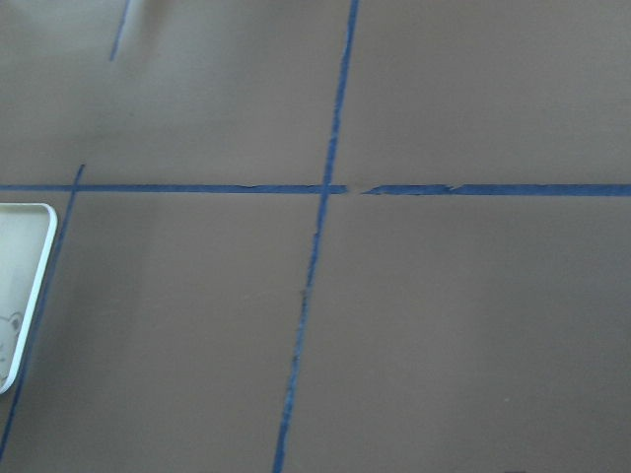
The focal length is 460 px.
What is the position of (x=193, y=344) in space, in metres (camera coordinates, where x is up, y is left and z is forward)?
(-0.120, 0.135, 0.501)

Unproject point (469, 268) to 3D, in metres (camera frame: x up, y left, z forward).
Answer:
(-0.029, -0.134, 0.398)

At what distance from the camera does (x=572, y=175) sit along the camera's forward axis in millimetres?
382

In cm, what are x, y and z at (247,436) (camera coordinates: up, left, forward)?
(-19.7, 6.7, 44.6)

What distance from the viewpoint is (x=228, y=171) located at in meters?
0.543

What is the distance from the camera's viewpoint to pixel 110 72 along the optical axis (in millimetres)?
691

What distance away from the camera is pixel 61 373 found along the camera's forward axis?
1.886 feet

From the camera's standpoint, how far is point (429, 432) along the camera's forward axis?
0.379m

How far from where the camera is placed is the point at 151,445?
49.1 centimetres

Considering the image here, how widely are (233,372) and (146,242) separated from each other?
20.9 centimetres

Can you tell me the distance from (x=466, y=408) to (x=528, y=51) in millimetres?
326

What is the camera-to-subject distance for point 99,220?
24.35 inches

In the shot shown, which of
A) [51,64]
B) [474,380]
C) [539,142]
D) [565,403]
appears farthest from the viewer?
[51,64]

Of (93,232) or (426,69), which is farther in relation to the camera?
(93,232)

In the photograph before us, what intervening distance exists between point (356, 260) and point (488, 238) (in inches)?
4.82

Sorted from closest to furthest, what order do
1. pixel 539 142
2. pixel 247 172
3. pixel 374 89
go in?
pixel 539 142, pixel 374 89, pixel 247 172

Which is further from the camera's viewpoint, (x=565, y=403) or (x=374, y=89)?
(x=374, y=89)

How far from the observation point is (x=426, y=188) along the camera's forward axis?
1.421 feet

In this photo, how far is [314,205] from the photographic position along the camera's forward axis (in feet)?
1.578

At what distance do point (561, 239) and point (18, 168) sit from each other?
77.9 centimetres

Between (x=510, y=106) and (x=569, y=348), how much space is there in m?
0.217

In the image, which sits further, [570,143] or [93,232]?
[93,232]

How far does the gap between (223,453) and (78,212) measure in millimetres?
395
